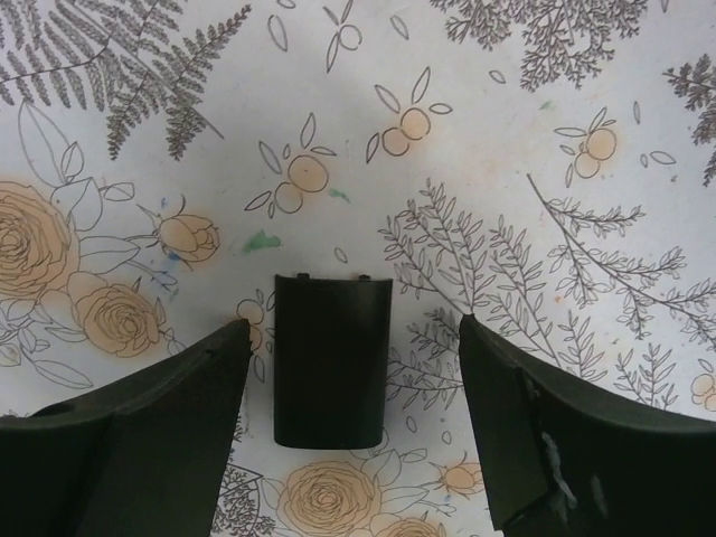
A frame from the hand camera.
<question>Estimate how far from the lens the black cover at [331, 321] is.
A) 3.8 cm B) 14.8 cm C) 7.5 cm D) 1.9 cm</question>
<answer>B</answer>
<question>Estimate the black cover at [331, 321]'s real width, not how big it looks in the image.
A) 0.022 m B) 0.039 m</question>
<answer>B</answer>
